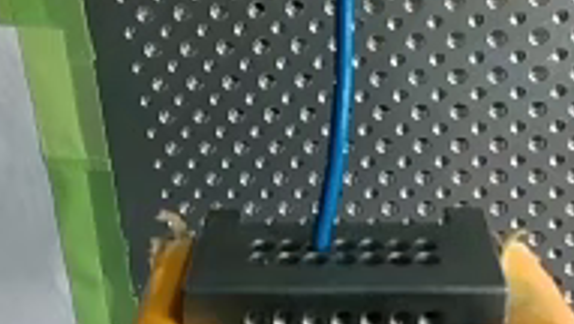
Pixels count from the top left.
the spot at pixel [223, 109] depth (centimetres): 49.5
camera-to-spot at pixel [548, 193] distance (centimetres): 48.4
greater camera distance (the spot at pixel [497, 7], the spot at pixel [88, 229]): spot at pixel [88, 229]
the spot at pixel [103, 238] camera distance (centimetres): 55.8
depth to the spot at pixel [61, 142] (centimetres): 52.8
est. distance the spot at pixel [548, 193] to the spot at pixel [103, 238] (centimetres): 26.5
viewer distance to the spot at pixel [31, 97] (centimetres): 51.6
